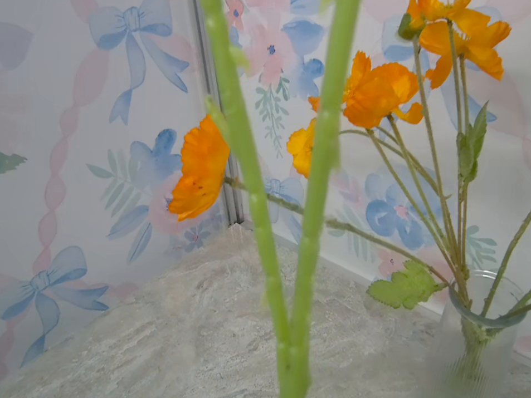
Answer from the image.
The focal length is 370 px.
[request] Sanity check: how long is the orange daisy at column 206, row 153 really?
[reply] 5.2 cm
[request] For the orange daisy at column 206, row 153 and the pink bloom at column 270, row 48, whose distance to the camera is larger?
[reply] The pink bloom
[request] Let me know whether the orange daisy at column 206, row 153 exceeds 5 cm in width. (Y/N)
[reply] N
